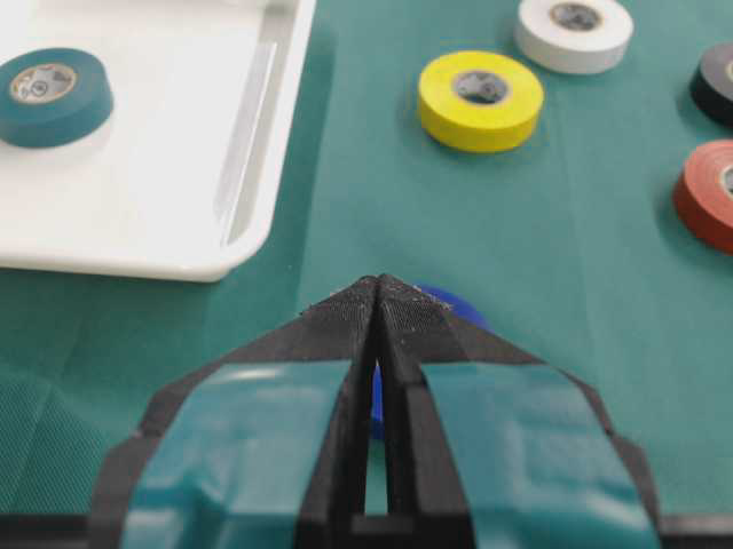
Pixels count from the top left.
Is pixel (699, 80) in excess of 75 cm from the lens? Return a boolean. false
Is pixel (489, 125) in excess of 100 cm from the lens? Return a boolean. false
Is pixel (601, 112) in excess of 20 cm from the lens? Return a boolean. true
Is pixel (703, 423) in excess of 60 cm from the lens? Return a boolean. false
